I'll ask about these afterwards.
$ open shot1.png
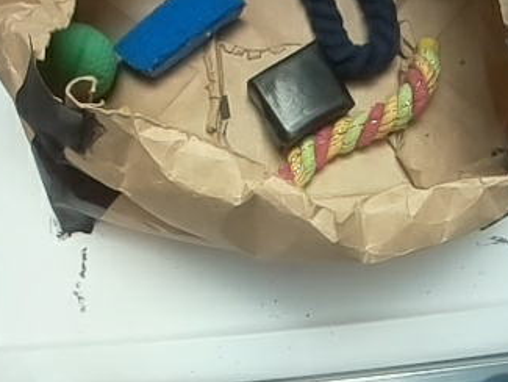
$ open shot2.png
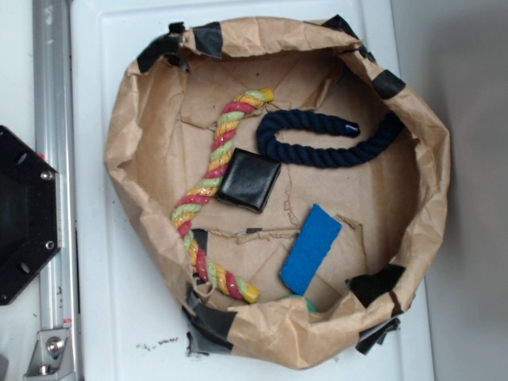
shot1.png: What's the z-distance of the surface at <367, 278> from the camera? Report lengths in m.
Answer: 0.289
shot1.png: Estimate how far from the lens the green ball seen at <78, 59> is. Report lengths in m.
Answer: 0.276
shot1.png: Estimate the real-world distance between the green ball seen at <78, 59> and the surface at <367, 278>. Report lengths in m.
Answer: 0.197
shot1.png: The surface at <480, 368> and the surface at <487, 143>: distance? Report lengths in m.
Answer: 0.126
